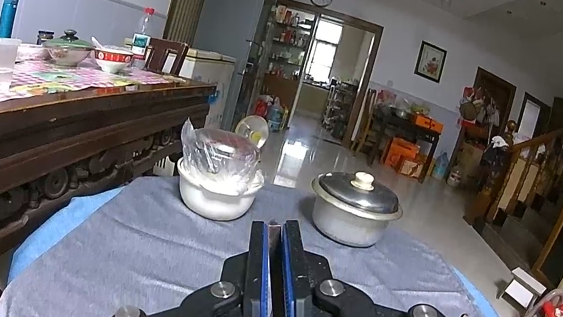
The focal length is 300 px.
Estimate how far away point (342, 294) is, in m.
0.08
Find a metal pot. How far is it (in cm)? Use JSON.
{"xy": [353, 208], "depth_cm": 58.9}
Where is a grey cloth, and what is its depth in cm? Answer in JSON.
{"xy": [142, 250], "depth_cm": 43.0}
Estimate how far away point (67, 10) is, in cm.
125.7
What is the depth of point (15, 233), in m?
0.33
